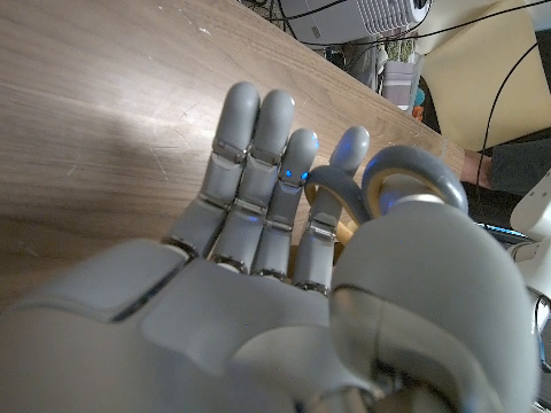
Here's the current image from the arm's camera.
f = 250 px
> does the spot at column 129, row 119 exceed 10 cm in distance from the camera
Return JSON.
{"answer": true}
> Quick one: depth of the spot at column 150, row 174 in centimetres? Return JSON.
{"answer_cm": 21.6}
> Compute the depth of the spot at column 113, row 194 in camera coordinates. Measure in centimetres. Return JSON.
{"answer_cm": 20.3}
